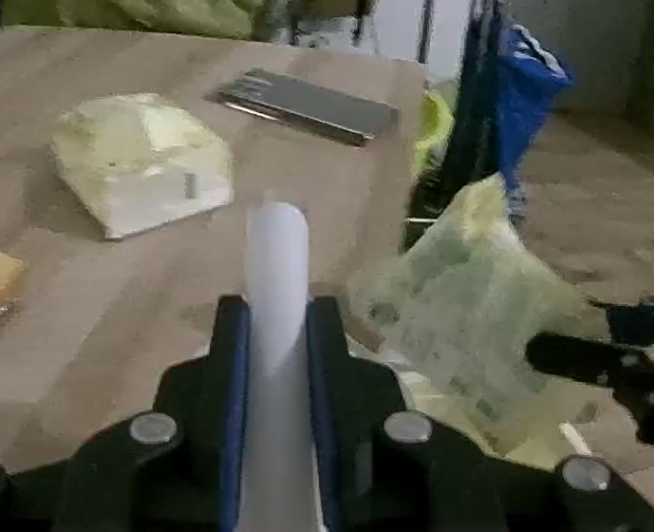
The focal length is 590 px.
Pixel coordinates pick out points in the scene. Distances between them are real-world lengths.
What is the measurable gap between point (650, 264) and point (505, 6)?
0.94m

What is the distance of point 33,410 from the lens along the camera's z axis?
10.05 inches

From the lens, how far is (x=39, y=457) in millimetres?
236

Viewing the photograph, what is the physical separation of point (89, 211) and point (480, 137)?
3.687ft

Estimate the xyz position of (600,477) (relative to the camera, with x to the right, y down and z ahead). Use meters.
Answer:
(0.038, 0.031, 0.071)

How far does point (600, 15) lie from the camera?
2288 mm

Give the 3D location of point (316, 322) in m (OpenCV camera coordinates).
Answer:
(-0.002, 0.012, 0.119)

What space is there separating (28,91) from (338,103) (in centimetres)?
32.7

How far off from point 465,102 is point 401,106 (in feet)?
2.92

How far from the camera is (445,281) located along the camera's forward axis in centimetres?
26.8

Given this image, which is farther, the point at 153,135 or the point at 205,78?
the point at 205,78

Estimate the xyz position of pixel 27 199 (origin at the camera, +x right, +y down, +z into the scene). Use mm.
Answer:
(-222, -44, 390)

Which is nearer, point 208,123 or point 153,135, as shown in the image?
point 153,135

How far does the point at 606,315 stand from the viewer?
0.818 feet

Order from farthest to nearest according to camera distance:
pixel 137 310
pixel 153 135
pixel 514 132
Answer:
pixel 514 132
pixel 153 135
pixel 137 310

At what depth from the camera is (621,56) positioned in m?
2.41

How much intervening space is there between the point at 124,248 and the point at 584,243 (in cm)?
161.5

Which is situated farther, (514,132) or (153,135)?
(514,132)

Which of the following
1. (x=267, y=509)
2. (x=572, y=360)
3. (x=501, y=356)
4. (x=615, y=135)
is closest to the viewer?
(x=267, y=509)

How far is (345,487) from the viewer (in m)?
0.08

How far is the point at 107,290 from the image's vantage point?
1.077 feet

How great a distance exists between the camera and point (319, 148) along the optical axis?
47.6 centimetres

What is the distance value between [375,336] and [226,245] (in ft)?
0.40
